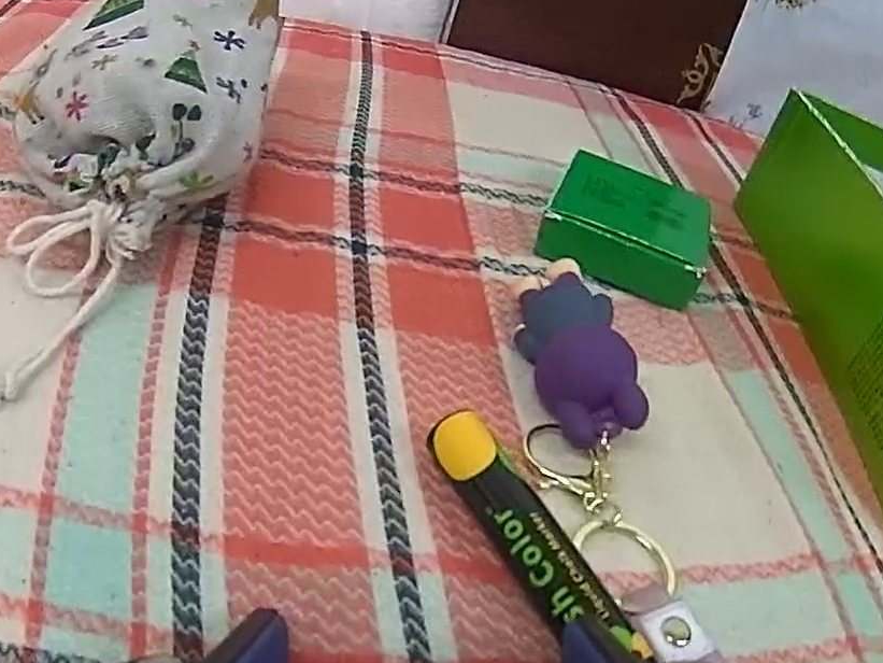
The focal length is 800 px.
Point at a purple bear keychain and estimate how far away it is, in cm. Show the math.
Pixel: (582, 365)
Edges: (534, 374), (620, 334)
Size in the image = √((620 - 534)² + (374 - 334)²) = 95 px
True size ≈ 2.7 cm
Distance from the camera = focal length · true size / size in the image = 800 · 2.7 / 95 = 22.7 cm
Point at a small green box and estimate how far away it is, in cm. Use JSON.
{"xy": [636, 234], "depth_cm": 26.6}
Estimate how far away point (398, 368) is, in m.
0.222
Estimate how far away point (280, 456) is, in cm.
19.2
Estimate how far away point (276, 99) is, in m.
0.319
